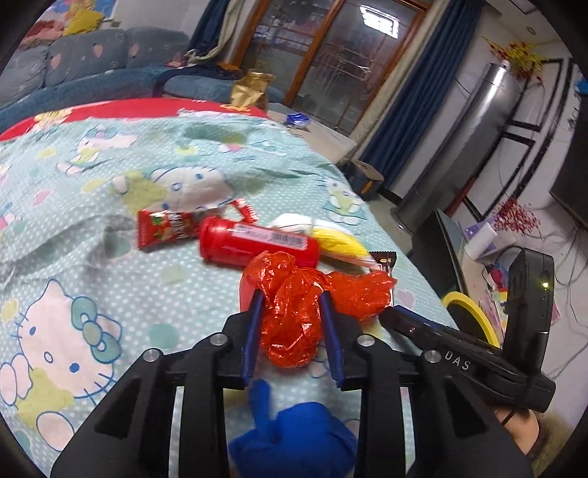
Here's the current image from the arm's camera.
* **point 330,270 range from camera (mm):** 215
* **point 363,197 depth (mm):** 1832
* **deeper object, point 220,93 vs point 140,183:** point 220,93
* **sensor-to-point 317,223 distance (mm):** 205
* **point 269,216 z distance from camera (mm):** 246
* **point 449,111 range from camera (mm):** 1450
